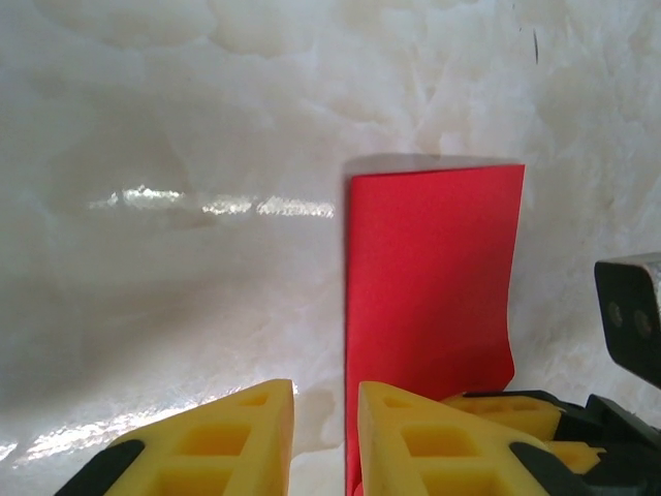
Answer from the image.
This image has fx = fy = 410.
Checking: how far is the point at (561, 259) from my camera right now (metres)?
0.212

Checking: how far is the point at (116, 130) from my camera right now (metres)?
0.088

Checking: how far is the point at (441, 386) from my camera right now (metres)?
0.173

Checking: how far is the point at (445, 192) from my camera right now (metres)?
0.151

Checking: how far is the point at (21, 288) from my camera right now (metres)?
0.085

